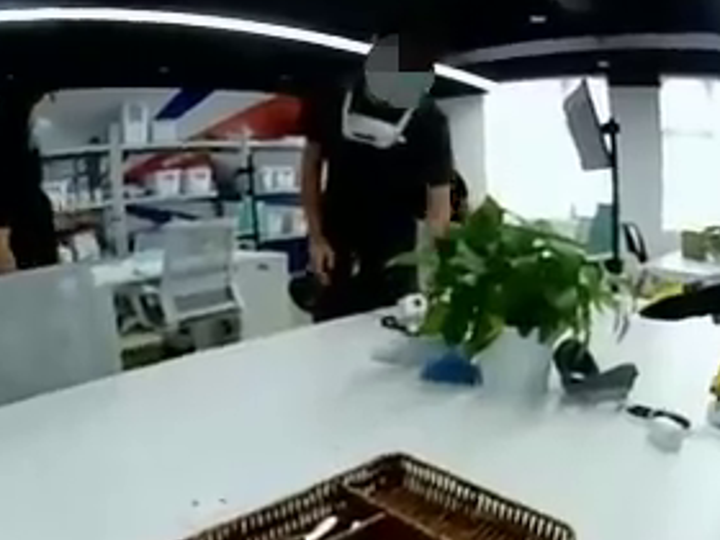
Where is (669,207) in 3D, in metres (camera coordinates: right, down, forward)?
(3.050, -0.772, 4.745)

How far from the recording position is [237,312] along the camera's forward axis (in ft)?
10.216

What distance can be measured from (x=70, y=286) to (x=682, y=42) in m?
5.090

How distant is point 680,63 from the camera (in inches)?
170.94

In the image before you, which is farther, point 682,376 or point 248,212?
point 248,212

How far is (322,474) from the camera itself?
0.656 m

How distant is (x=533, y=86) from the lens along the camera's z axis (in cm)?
535.8

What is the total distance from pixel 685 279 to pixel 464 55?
3.329 metres

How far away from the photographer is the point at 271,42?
5250mm

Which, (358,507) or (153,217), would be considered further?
(153,217)

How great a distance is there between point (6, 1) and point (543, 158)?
4.879 meters

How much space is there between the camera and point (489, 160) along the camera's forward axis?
5.766 metres

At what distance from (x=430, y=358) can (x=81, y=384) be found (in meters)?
0.754

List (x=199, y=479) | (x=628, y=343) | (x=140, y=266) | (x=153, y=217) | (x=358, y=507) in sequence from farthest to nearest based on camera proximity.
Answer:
(x=153, y=217) → (x=140, y=266) → (x=628, y=343) → (x=199, y=479) → (x=358, y=507)

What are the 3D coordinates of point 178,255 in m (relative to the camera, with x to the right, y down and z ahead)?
(-0.950, -0.095, 2.784)

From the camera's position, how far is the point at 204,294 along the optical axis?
9.589ft

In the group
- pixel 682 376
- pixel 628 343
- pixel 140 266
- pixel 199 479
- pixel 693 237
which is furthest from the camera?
pixel 693 237

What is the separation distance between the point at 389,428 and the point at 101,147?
5003 millimetres

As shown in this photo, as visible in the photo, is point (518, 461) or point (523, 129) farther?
point (523, 129)

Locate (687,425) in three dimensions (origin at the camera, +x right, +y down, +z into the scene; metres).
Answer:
(0.546, 0.215, 0.749)

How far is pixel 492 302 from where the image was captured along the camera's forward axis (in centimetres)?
85.6

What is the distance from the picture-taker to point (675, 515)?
529 mm

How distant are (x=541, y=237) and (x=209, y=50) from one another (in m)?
5.104
